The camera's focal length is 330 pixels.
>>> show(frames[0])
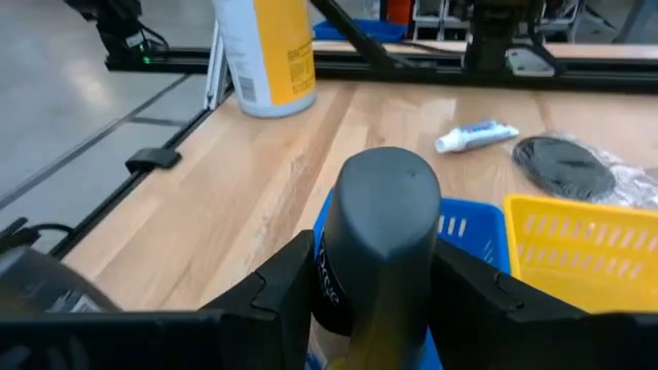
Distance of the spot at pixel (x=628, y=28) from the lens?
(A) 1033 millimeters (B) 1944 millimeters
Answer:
B
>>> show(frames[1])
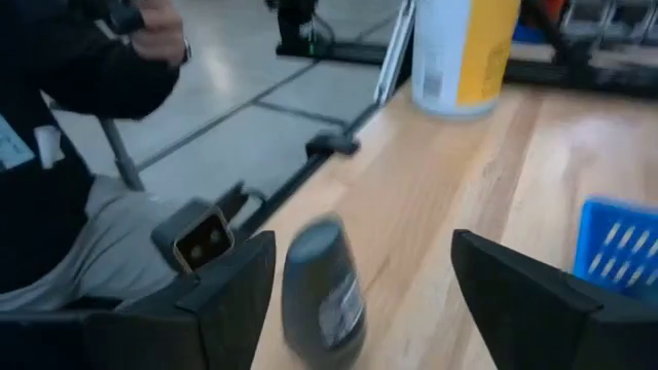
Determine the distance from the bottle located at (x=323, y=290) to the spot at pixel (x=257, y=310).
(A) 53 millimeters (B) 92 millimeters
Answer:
A
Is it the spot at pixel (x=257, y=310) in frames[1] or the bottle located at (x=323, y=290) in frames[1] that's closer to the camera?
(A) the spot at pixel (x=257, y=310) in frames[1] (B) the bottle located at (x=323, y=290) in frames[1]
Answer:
A
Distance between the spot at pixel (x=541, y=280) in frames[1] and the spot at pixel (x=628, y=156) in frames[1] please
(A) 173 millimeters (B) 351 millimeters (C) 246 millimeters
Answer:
B
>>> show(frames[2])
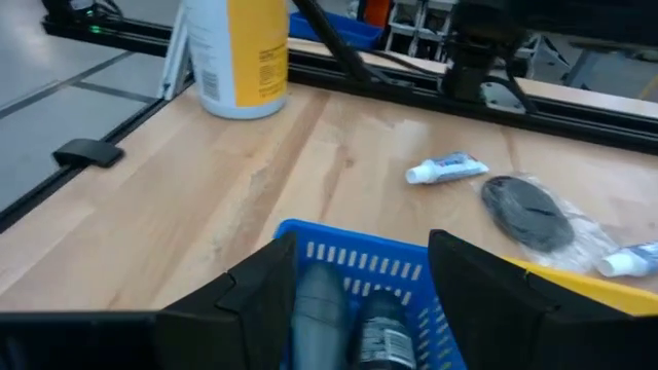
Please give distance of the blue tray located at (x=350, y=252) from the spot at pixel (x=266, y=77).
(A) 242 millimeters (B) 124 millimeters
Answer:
A
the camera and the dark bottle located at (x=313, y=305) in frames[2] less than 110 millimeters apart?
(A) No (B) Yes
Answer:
A
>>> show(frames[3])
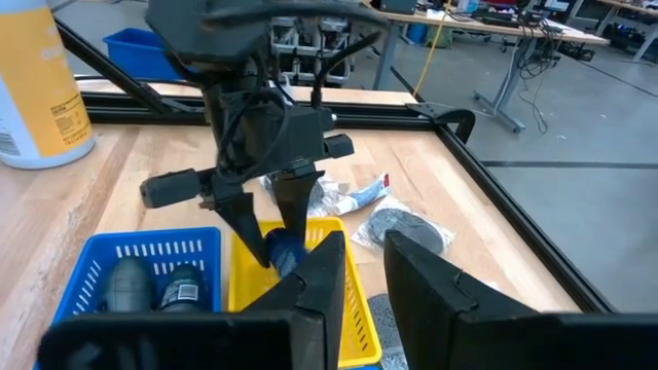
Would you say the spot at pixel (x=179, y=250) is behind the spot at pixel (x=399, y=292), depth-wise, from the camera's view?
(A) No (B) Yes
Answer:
B
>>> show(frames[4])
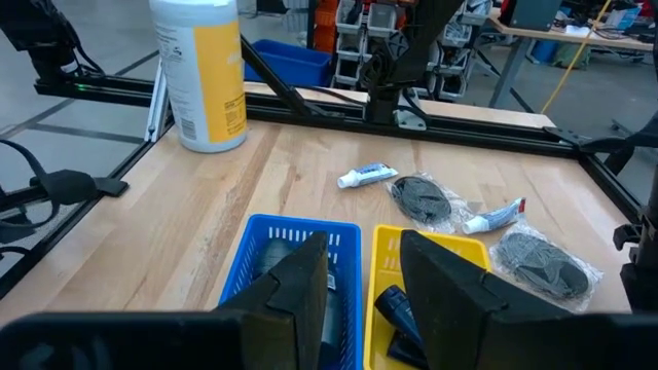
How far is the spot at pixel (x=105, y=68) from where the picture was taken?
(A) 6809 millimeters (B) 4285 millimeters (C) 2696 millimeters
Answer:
C
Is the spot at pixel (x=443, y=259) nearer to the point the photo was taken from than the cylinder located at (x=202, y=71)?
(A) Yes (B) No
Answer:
A
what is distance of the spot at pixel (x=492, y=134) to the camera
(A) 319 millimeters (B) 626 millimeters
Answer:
B
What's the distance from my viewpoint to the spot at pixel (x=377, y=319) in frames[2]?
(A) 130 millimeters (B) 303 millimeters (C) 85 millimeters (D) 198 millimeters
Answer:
D
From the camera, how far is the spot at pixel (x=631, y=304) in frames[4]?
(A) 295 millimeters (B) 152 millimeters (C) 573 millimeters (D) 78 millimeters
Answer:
A
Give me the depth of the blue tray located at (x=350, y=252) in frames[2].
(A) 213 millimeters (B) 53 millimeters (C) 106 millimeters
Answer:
A
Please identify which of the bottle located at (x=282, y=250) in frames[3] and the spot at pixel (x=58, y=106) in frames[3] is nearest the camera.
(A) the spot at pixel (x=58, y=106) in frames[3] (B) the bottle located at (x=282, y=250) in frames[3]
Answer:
B
